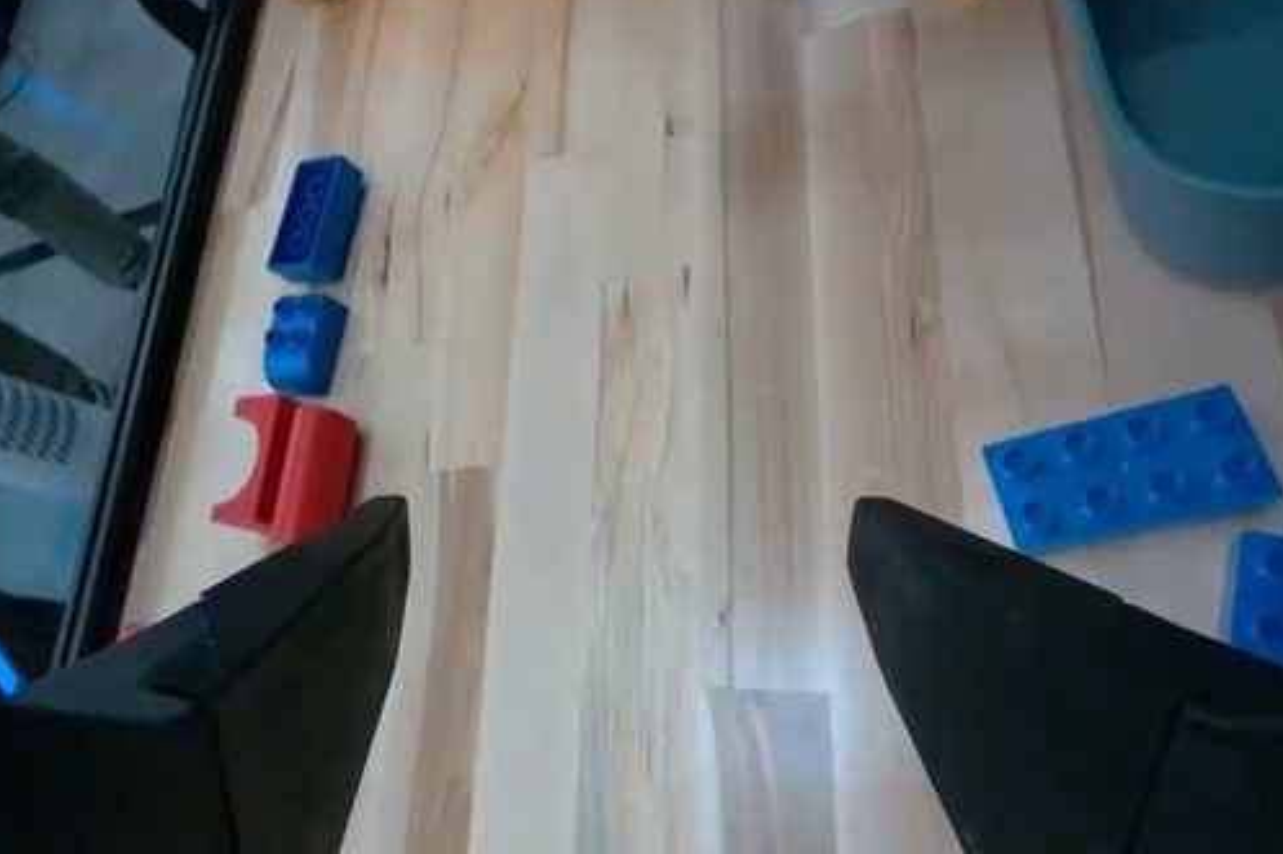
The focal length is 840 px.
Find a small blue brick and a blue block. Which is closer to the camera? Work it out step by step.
Small blue brick: pixel (311, 316), depth ≈ 41.3 cm
Blue block: pixel (1160, 465), depth ≈ 22.7 cm
Comparison: 22.7 < 41.3
Closer to the camera: blue block
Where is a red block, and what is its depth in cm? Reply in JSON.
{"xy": [295, 496], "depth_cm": 36.7}
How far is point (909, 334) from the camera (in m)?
0.29
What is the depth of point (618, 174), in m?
0.38
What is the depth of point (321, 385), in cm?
41.4
